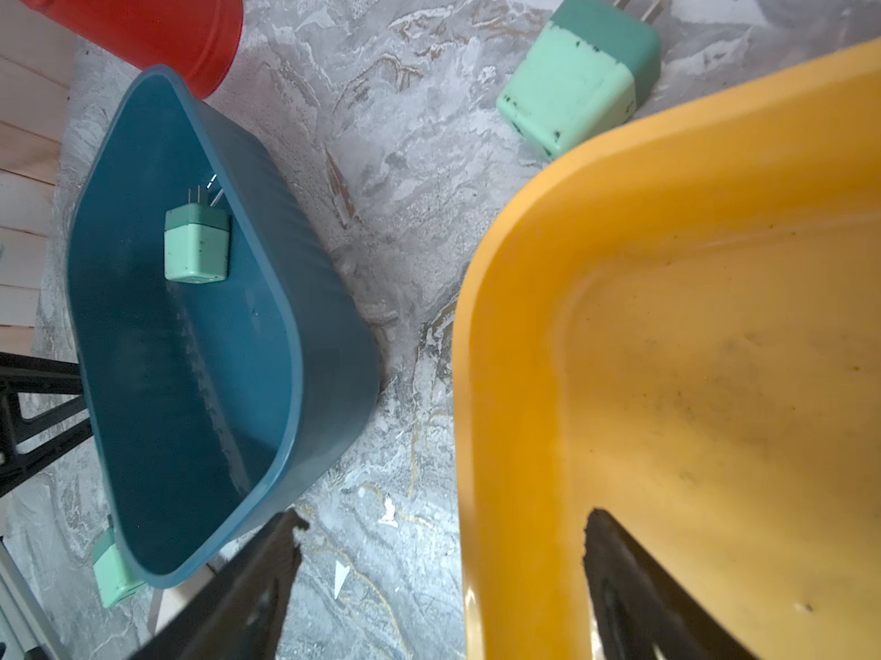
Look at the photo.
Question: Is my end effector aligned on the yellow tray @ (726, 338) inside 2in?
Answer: nope

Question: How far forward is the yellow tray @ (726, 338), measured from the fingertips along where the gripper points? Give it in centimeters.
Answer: 5cm

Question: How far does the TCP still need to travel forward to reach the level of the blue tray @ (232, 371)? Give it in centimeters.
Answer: 16cm

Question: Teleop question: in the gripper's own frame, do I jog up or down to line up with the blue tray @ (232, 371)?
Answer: down

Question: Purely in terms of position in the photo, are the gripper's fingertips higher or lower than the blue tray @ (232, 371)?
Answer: lower

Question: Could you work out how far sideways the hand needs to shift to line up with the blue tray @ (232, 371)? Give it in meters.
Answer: left by 0.15m

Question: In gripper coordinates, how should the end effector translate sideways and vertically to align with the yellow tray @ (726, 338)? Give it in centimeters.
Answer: right by 9cm; up by 3cm

